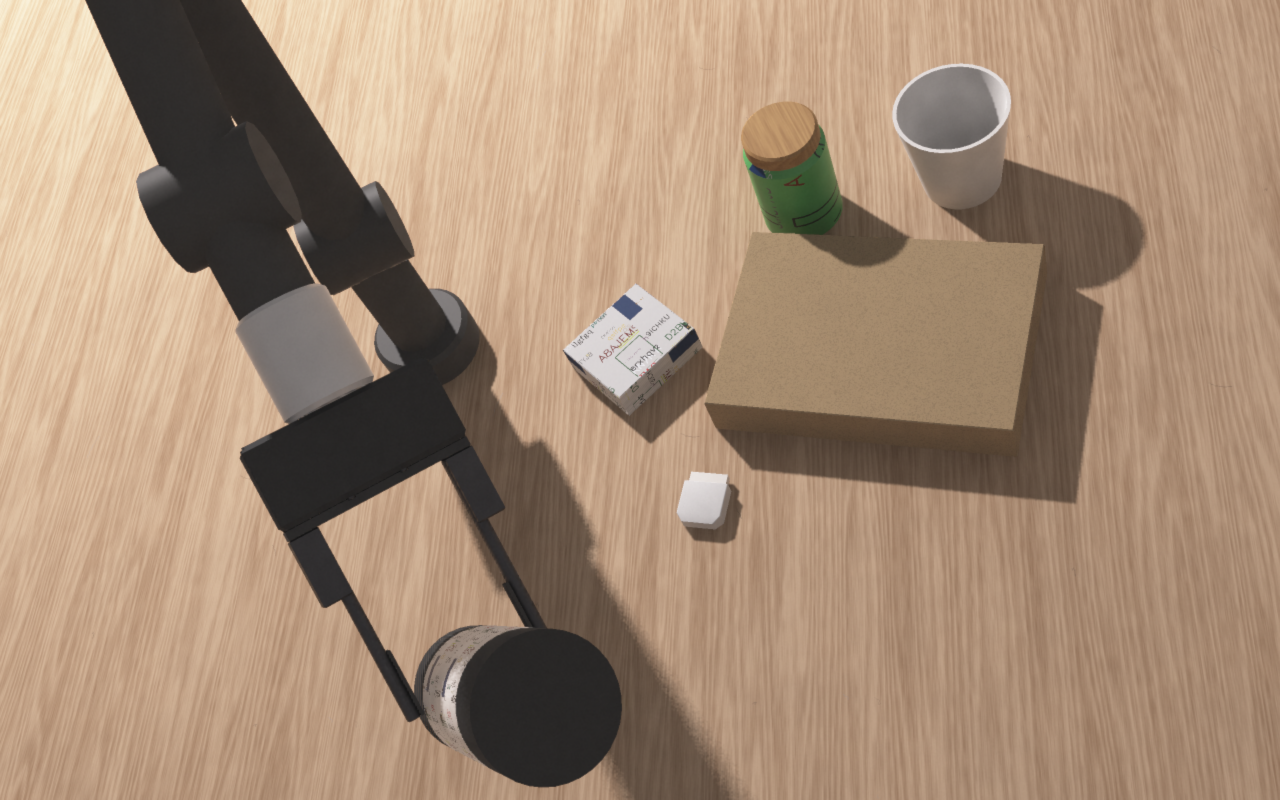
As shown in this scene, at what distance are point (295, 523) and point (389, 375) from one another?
100 mm

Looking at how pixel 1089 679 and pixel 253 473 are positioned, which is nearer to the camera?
pixel 253 473

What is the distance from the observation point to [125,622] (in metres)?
1.20

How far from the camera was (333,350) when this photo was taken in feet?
2.74

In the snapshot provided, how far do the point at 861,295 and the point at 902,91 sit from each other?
0.550ft

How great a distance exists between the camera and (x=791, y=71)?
130.8cm

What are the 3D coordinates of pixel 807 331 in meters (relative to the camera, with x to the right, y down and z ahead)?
(0.126, -0.052, 1.112)

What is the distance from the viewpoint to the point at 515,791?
102.7 cm

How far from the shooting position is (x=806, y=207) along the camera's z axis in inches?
45.83

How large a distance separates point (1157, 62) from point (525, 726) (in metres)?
0.81

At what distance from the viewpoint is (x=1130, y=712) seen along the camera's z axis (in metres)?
0.94

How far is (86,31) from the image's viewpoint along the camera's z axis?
1.64 m

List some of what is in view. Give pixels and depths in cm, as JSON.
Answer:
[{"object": "box", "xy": [633, 348], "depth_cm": 116.3}, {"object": "plug", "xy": [704, 500], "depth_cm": 109.1}]

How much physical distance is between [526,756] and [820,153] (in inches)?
23.19

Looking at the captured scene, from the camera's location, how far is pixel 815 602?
103.7cm

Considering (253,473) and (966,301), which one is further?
(966,301)

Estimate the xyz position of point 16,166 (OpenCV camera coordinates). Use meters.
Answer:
(-0.654, -0.245, 1.550)

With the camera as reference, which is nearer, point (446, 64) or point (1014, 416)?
point (1014, 416)
